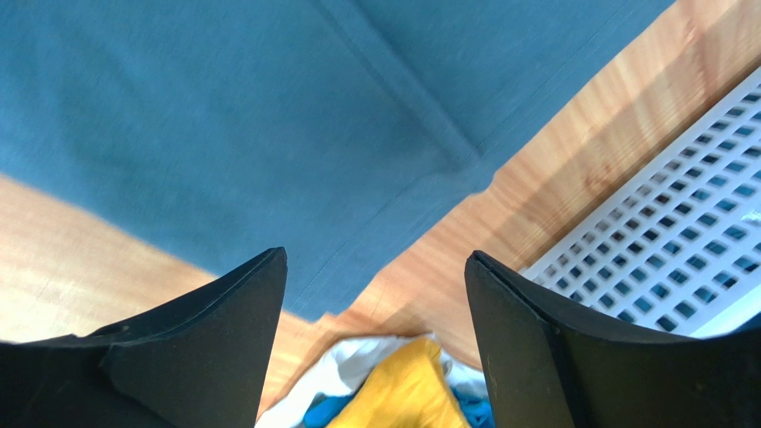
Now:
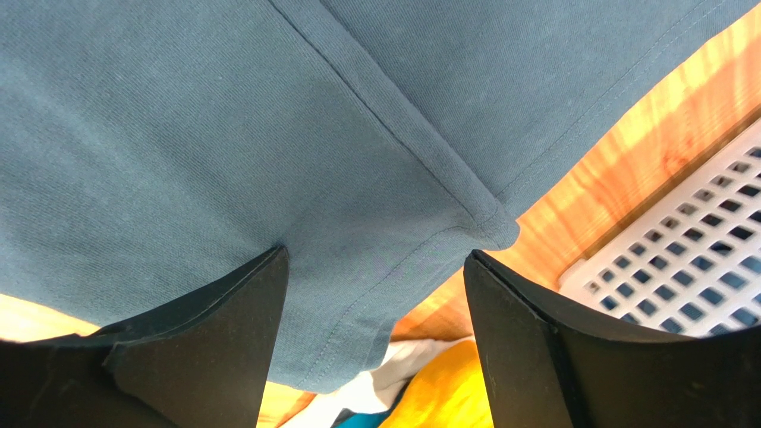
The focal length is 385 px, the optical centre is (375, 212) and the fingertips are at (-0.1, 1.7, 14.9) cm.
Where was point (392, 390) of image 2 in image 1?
[358, 379]
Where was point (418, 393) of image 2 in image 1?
[377, 380]
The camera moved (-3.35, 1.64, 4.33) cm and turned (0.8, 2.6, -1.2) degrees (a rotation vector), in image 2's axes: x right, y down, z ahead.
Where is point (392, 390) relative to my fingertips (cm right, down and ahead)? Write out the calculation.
Match in image 1: (358, 379)
Lens distortion: small
With the camera's turn undone = (358, 379) rotated by (-0.8, -2.6, 1.2) degrees = (337, 385)
Disparity in x = 337 - 392 = -55 px
Pixels from centre = 337 - 375 = -38 px
Depth = (focal length * move right - pixels from centre * move ahead) / disparity = (385 * (-3.35) - (-38) * 4.33) / (-55) = (-1289.75 - (-164.54)) / (-55) = -1125.21 / (-55) = 20.5 cm
Right of the camera = (x - centre x) * depth / focal length = (392 - 375) * 20.5 / 385 = 0.9 cm
Down from the camera = (y - centre y) * depth / focal length = (390 - 212) * 20.5 / 385 = 9.5 cm
Offset = (right, down, depth) - fingertips = (0.9, 9.5, 20.5) - (-0.1, 1.7, 14.9) = (1.0, 7.8, 5.6) cm
Between the fingers? no
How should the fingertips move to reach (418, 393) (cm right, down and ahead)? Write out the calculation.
Match in image 1: (377, 380)
Lens distortion: small
With the camera's turn undone = (377, 380) rotated by (-0.8, -2.6, 1.2) degrees = (356, 386)
Disparity in x = 356 - 418 = -62 px
Pixels from centre = 356 - 375 = -19 px
Depth = (focal length * move right - pixels from centre * move ahead) / disparity = (385 * (-3.35) - (-19) * 4.33) / (-62) = (-1289.75 - (-82.27)) / (-62) = -1207.48 / (-62) = 19.5 cm
Right of the camera = (x - centre x) * depth / focal length = (418 - 375) * 19.5 / 385 = 2.2 cm
Down from the camera = (y - centre y) * depth / focal length = (393 - 212) * 19.5 / 385 = 9.2 cm
Offset = (right, down, depth) - fingertips = (2.2, 9.2, 19.5) - (-0.1, 1.7, 14.9) = (2.3, 7.5, 4.6) cm
Between the fingers? no
